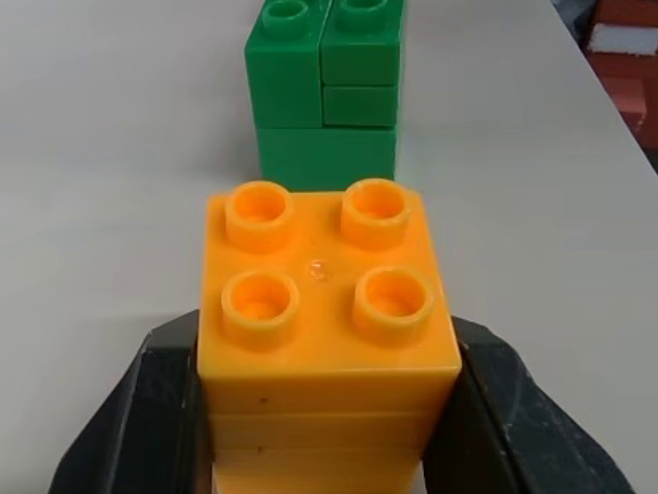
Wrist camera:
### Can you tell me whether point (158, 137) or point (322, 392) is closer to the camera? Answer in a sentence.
Point (322, 392) is nearer.

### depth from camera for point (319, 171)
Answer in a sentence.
The depth is 0.142 m.

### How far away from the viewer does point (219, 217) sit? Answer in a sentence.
I'd estimate 0.090 m.

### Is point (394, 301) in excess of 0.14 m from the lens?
No

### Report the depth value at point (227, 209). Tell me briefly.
Somewhere near 0.084 m.

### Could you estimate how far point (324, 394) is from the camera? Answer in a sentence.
Its depth is about 0.075 m.

